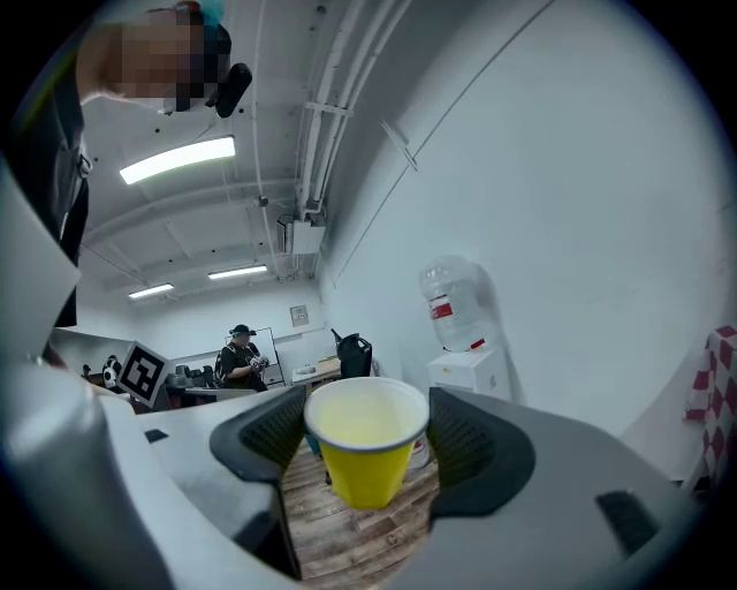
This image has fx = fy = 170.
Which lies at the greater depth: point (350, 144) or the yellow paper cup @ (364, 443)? point (350, 144)
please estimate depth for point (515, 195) 51 cm
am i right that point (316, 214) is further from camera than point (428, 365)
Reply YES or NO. YES
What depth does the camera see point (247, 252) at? 324 cm
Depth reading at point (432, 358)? 116 cm
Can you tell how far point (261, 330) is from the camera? 386 cm
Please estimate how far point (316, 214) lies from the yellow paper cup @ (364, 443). 288 cm
